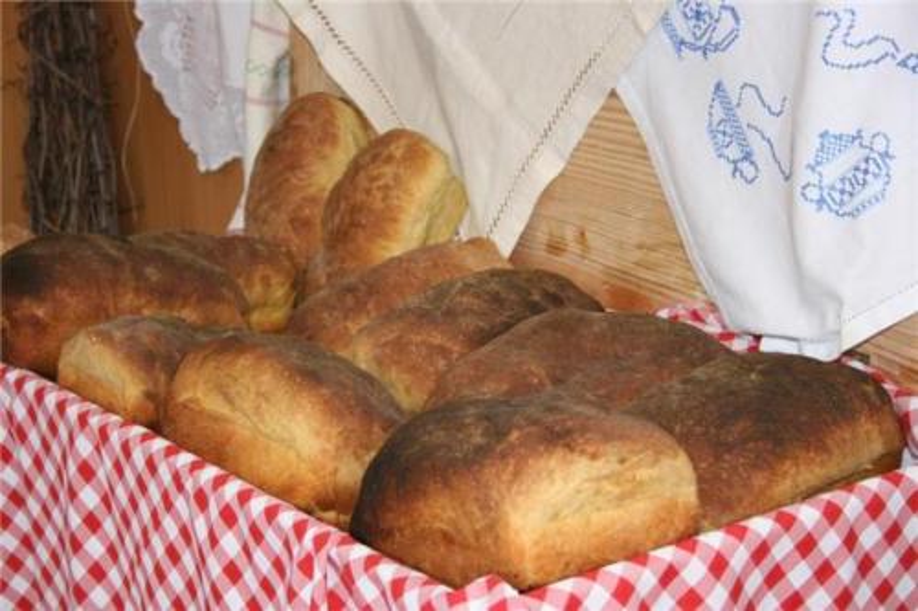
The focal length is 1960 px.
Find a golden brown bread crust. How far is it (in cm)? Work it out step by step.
Position in the image: (524, 490)
Opposite edges: (358, 501), (693, 483)
Apparent size = sqrt((693 - 358)**2 + (501 - 483)**2) = 335 px
Physical size ~ 19.0 cm
Depth = focal length * physical size / apparent size = 1960 * 19.0 / 335 = 111.2 cm
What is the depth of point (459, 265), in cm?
153.7
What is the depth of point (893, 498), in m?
1.17
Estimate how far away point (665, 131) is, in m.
1.45
